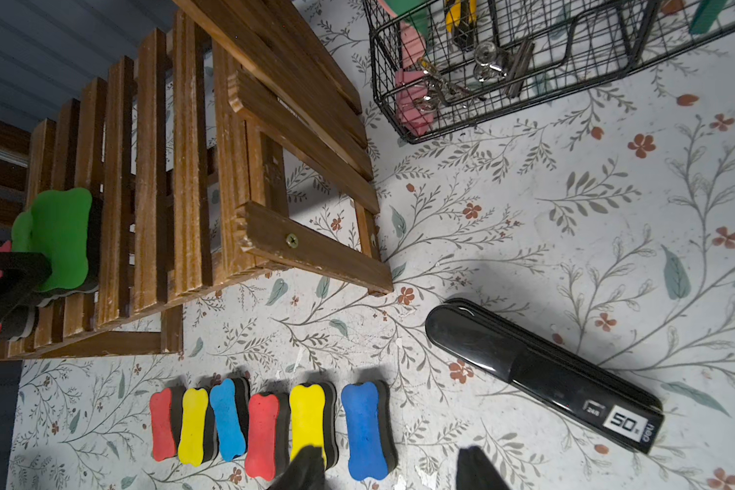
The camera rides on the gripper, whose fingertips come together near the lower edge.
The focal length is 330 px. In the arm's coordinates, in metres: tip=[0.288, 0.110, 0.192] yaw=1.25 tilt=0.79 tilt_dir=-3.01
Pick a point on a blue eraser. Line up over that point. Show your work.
Blue eraser: pixel (228, 396)
Where the gripper would land: (490, 397)
Gap right in the image ≈ -0.258 m
Gap up in the image ≈ -0.009 m
Image right, in the arm's axes = (cos(yaw), sin(yaw)) = (cos(1.25), sin(1.25)) = (0.315, 0.949)
Image up, in the arm's axes = (-sin(yaw), cos(yaw)) = (-0.949, 0.315)
Move = gap right · image right + gap up · image up = -0.258 · (0.315, 0.949) + (-0.009) · (-0.949, 0.315) = (-0.073, -0.248) m
New position = tip + move = (0.288, 0.110) + (-0.073, -0.248) = (0.215, -0.138) m
Length of the move = √((-0.073)² + (-0.248)²) = 0.259 m
Lined up before moving (within 0.02 m)? 0.259 ≥ 0.02, so no
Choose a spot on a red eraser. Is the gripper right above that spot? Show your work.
Red eraser: pixel (268, 431)
Where the gripper would land: (490, 397)
Gap right in the image ≈ -0.202 m
Gap up in the image ≈ -0.036 m
Image right, in the arm's axes = (cos(yaw), sin(yaw)) = (cos(1.25), sin(1.25)) = (0.315, 0.949)
Image up, in the arm's axes = (-sin(yaw), cos(yaw)) = (-0.949, 0.315)
Move = gap right · image right + gap up · image up = -0.202 · (0.315, 0.949) + (-0.036) · (-0.949, 0.315) = (-0.029, -0.203) m
New position = tip + move = (0.288, 0.110) + (-0.029, -0.203) = (0.259, -0.093) m
Length of the move = √((-0.029)² + (-0.203)²) = 0.205 m
Lined up (within 0.02 m)? 0.205 ≥ 0.02, so no
